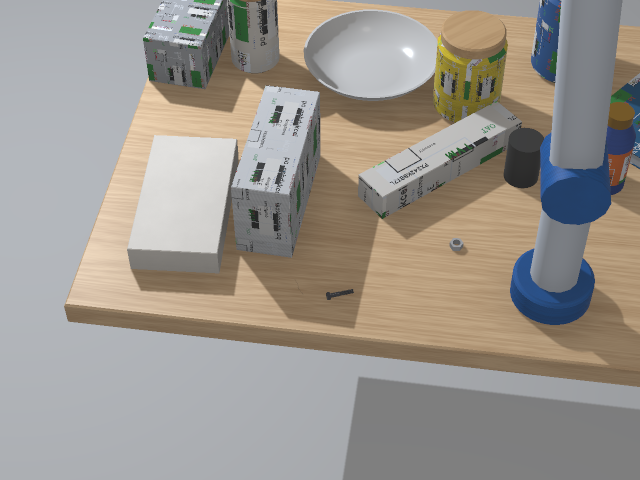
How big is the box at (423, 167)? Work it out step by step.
Physical size ≈ 20.8 cm
Endpoints: (363, 200), (517, 118)
Apparent size = √((517 − 363)² + (200 − 118)²) = 174 px
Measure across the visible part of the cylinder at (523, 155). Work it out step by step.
Physical size ≈ 6.8 cm
Endpoints: (519, 187), (527, 128)
Apparent size = √((527 − 519)² + (187 − 128)²) = 60 px
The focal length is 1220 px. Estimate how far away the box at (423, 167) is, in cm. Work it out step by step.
Distance = focal length × physical size / apparent size = 1220 × 20.8 / 174 = 145.8 cm
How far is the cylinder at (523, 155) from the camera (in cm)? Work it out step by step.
Distance = focal length × physical size / apparent size = 1220 × 6.8 / 60 = 138.3 cm
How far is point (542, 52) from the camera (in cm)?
147.7
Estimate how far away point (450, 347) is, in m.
1.235
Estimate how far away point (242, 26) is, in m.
1.458
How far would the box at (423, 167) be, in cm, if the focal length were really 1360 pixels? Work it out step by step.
Distance = focal length × physical size / apparent size = 1360 × 20.8 / 174 = 162.6 cm
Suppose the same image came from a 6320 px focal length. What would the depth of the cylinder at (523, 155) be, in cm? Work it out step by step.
Distance = focal length × physical size / apparent size = 6320 × 6.8 / 60 = 716.3 cm
